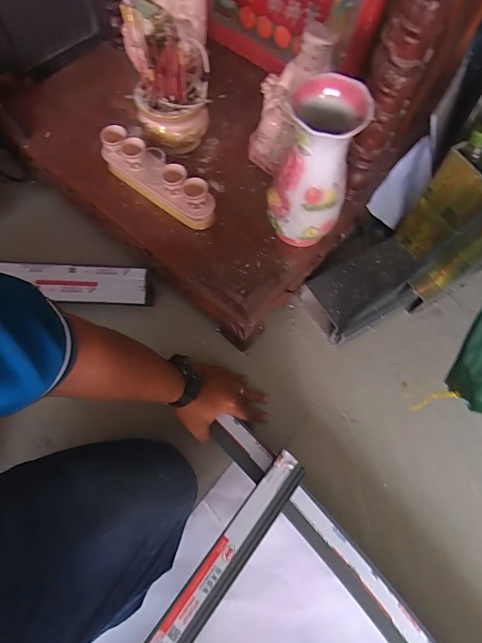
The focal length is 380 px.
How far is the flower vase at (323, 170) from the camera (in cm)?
55.3
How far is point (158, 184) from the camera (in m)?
0.63
